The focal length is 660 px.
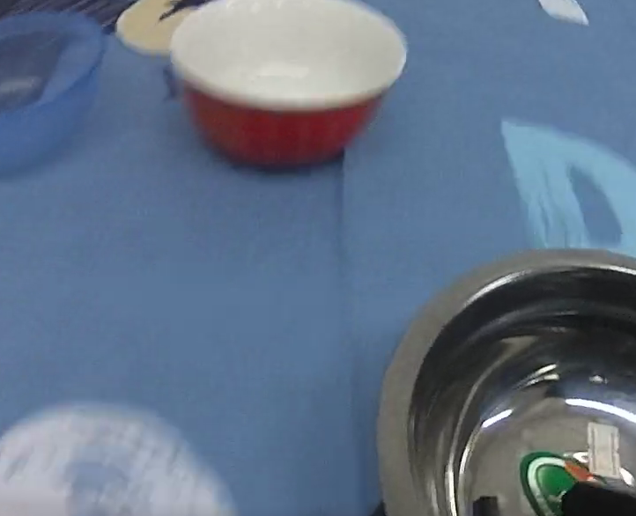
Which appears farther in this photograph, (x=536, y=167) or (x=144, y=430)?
(x=536, y=167)

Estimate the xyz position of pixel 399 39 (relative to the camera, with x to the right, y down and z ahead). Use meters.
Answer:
(0.035, -0.107, 0.306)

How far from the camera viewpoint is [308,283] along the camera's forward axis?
27.3 centimetres

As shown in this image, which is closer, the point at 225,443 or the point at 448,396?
the point at 448,396

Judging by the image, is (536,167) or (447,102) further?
(447,102)

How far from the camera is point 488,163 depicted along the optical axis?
33.9 centimetres

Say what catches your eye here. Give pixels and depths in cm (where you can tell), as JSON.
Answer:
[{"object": "red bowl", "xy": [289, 73], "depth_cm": 34.4}, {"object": "clear blue plastic bowl", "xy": [8, 90]}, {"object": "steel bowl", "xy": [628, 369], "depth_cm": 19.9}, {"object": "blue printed cloth", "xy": [187, 297], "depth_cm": 26.4}]

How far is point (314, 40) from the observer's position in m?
0.336

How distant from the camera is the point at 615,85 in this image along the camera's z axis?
42.2cm

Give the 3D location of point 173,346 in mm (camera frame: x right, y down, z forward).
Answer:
(-56, 32, 248)

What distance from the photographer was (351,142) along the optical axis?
1.107 feet

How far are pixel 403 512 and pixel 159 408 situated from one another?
123mm

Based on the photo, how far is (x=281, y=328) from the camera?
0.257m

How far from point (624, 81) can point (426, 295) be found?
0.274m

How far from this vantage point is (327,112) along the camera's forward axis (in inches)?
10.65

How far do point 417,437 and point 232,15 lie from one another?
0.799 feet

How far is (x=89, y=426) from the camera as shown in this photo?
0.730 ft

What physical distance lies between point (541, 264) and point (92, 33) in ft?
0.842
